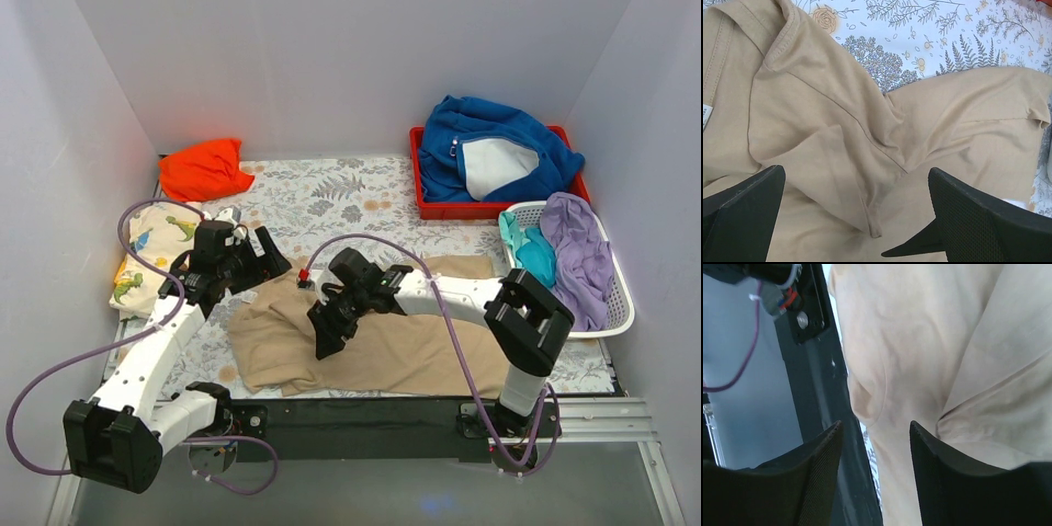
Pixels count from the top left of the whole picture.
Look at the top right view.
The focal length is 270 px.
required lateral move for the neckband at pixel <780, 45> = Left
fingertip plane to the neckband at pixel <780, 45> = 144 mm
